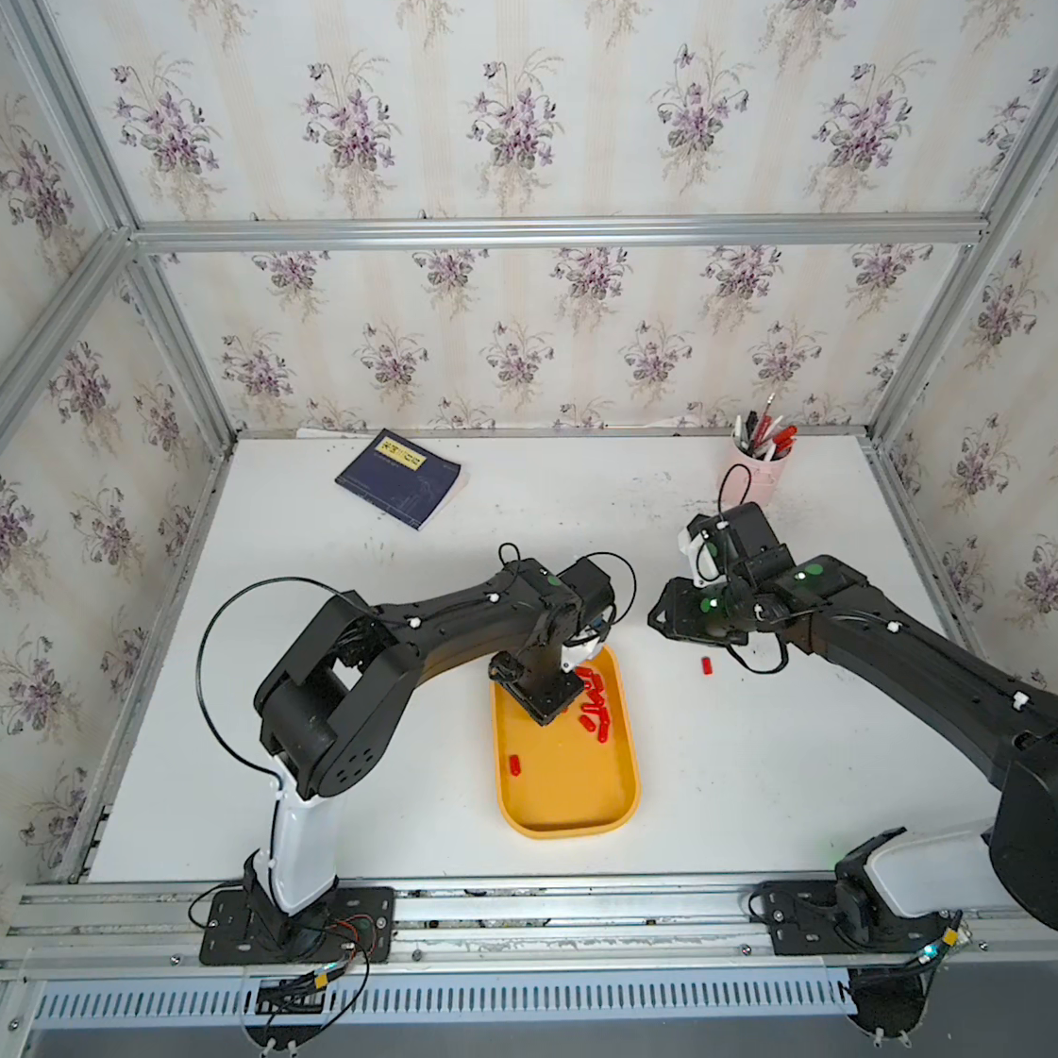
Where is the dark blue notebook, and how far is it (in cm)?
(414, 483), 114.3 cm
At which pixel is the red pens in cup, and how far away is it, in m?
(763, 434), 1.086 m
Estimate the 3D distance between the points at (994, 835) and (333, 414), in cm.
109.1
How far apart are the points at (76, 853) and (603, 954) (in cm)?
63.7
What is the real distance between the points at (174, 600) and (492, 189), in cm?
77.3
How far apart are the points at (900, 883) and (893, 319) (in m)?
0.825
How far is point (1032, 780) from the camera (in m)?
0.418
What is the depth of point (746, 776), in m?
0.856
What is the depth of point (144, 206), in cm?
93.9
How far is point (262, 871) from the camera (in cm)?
61.8
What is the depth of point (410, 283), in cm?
105.3
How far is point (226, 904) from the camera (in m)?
0.757
